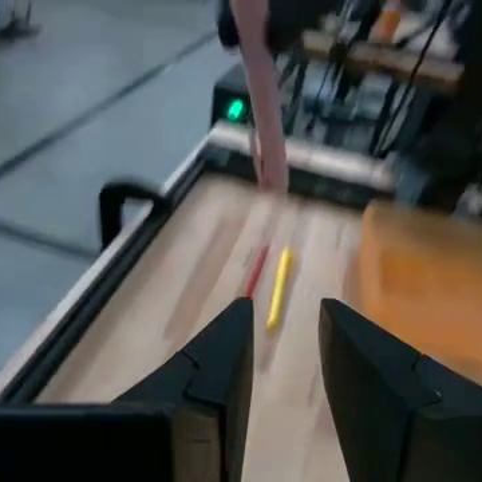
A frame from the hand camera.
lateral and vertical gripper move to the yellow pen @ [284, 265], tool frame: right: 2.7 centimetres, down: 15.4 centimetres
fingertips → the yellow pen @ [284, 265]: 43.4 centimetres
